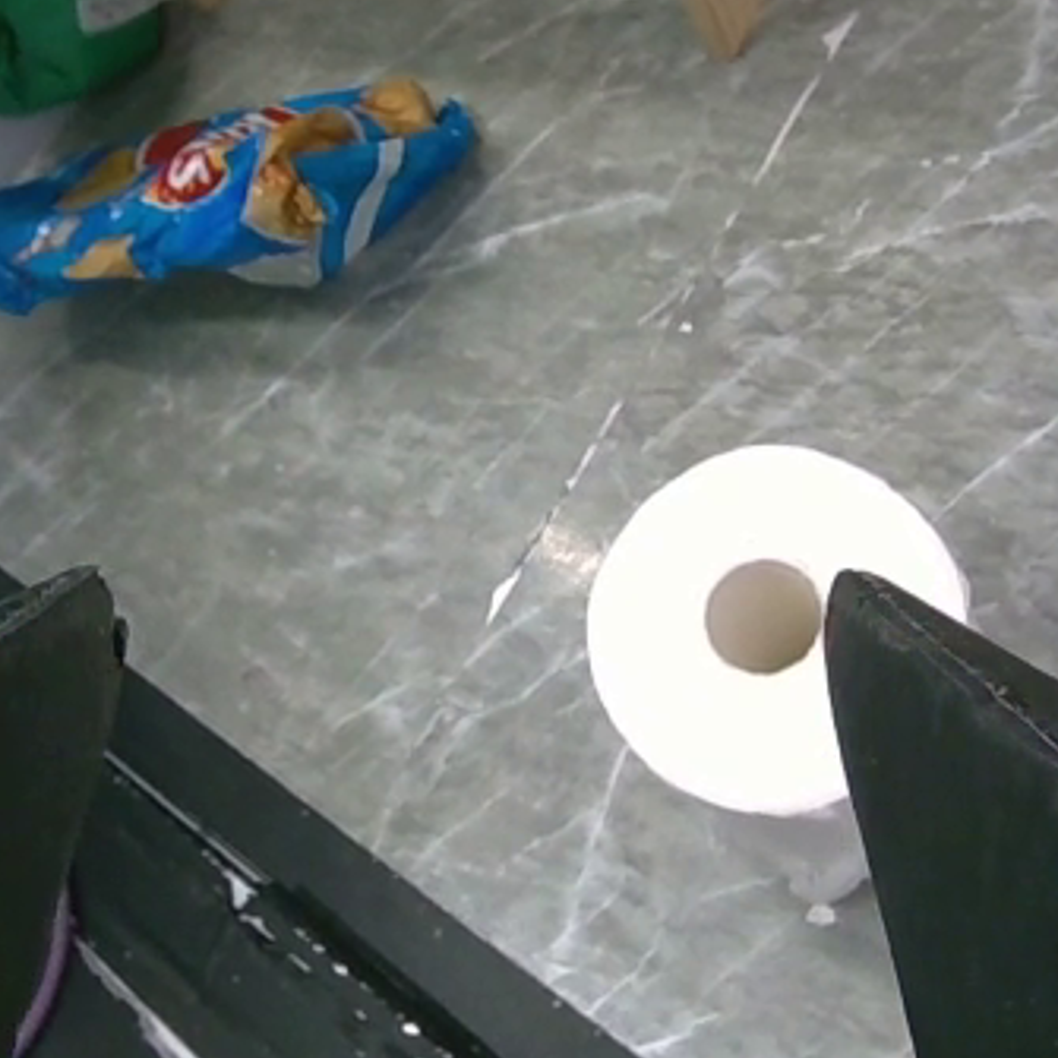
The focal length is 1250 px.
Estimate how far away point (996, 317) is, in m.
0.478
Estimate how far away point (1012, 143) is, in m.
0.509
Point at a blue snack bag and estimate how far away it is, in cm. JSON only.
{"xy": [266, 194], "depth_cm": 53.6}
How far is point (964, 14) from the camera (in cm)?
54.9
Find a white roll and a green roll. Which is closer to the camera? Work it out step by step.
White roll: pixel (715, 579), depth: about 37.0 cm
Green roll: pixel (39, 4), depth: about 72.7 cm
Compare the depths: 37.0 < 72.7
Answer: white roll
